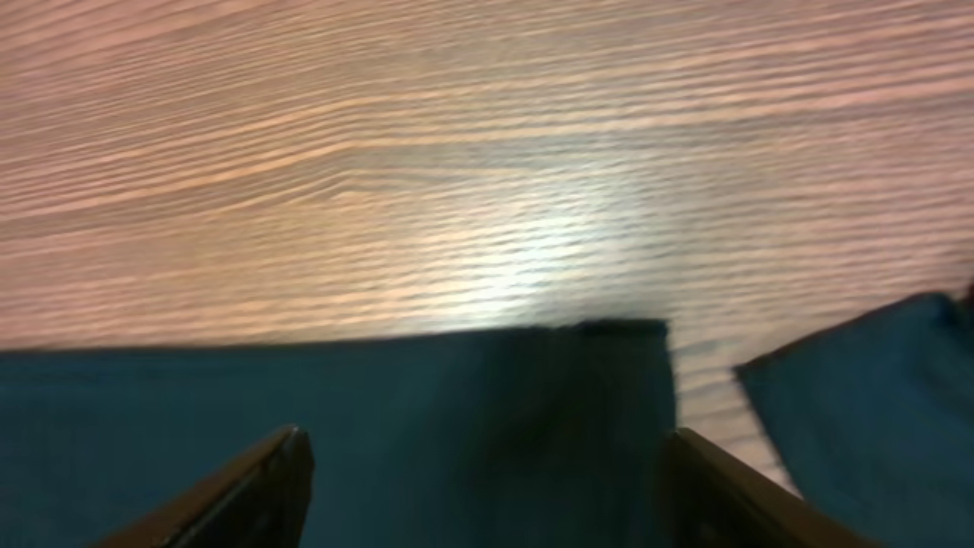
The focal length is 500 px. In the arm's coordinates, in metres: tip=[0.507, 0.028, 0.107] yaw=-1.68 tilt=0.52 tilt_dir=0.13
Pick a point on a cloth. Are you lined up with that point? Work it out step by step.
Cloth: at (489, 431)
Going straight down, the gripper lands at: (519, 374)
Gap right in the picture ≈ -0.013 m
Gap up in the picture ≈ -0.024 m
Picture right, in the arm's axes = (cos(yaw), sin(yaw)) = (cos(-1.68), sin(-1.68)) = (-0.109, -0.994)
Picture up, in the arm's axes = (-sin(yaw), cos(yaw)) = (0.994, -0.109)
Move = gap right × picture right + gap up × picture up = -0.013 × (-0.109, -0.994) + (-0.024) × (0.994, -0.109) = (-0.022, 0.016) m
Goal = tip + move = (0.507, 0.028) + (-0.022, 0.016) = (0.485, 0.044) m
Distance to move = √((-0.022)² + 0.016²) = 0.027 m
Lined up (within 0.02 m)? 0.027 ≥ 0.02, so no
